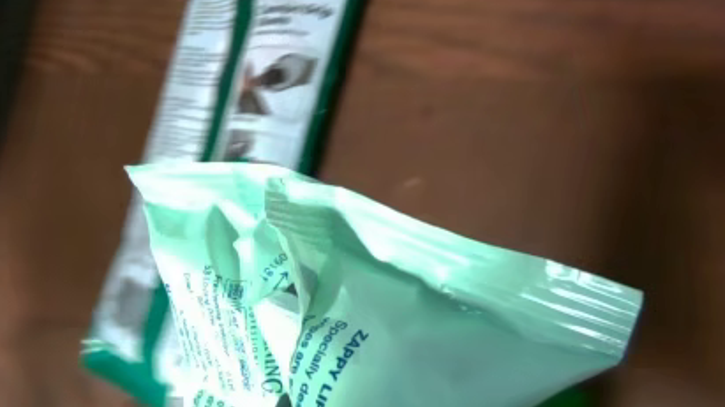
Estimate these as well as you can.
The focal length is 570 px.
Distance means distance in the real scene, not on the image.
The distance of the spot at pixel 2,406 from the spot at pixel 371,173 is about 14 in.
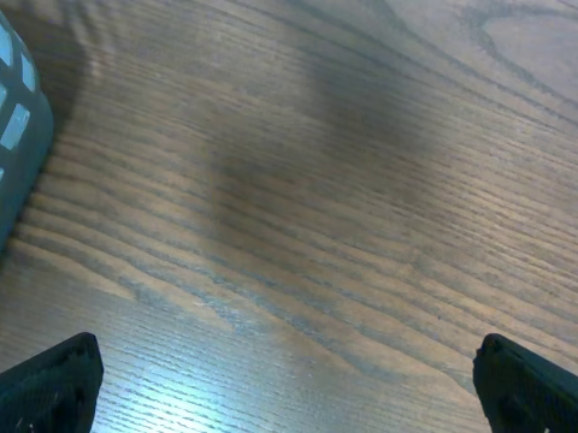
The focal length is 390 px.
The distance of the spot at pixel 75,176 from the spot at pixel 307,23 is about 7 in.
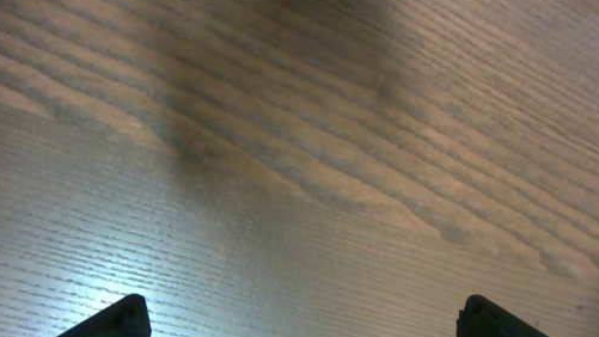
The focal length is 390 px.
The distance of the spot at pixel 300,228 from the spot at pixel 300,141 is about 2 in.
